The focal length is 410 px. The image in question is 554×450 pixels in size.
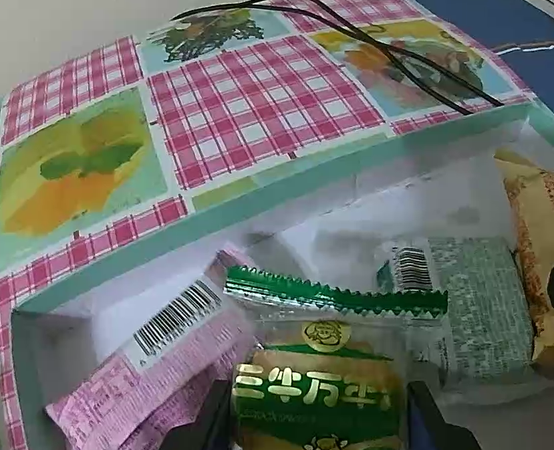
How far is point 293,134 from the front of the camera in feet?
0.74

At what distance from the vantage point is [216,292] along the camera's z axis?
0.13 meters

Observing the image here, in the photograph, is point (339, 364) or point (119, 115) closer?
point (339, 364)

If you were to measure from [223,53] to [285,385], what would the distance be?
25.6cm

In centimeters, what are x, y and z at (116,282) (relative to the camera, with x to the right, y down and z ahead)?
(-6.8, 2.2, 16.3)

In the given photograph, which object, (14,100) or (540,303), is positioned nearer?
(540,303)

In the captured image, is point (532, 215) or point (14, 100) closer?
point (532, 215)

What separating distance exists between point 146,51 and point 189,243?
0.21 m

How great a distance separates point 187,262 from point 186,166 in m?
0.07

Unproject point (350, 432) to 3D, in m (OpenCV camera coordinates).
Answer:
(0.018, 0.053, 0.095)

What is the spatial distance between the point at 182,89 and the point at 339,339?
212 millimetres

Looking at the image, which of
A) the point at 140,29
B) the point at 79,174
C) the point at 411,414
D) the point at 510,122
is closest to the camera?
the point at 411,414

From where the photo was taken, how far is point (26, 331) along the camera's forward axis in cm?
14.5

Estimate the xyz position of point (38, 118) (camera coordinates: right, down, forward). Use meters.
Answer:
(-0.180, -0.086, 0.267)

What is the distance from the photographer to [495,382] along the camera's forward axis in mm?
115

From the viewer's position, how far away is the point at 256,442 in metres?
0.10

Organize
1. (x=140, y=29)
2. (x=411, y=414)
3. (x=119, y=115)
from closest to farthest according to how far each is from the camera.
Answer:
(x=411, y=414)
(x=119, y=115)
(x=140, y=29)

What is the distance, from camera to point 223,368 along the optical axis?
117 millimetres

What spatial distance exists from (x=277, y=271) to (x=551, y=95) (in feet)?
0.83

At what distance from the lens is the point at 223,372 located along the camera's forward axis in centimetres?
11.6

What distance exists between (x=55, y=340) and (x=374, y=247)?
14.9cm

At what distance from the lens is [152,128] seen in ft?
0.78

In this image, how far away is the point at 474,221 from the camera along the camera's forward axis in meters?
0.18
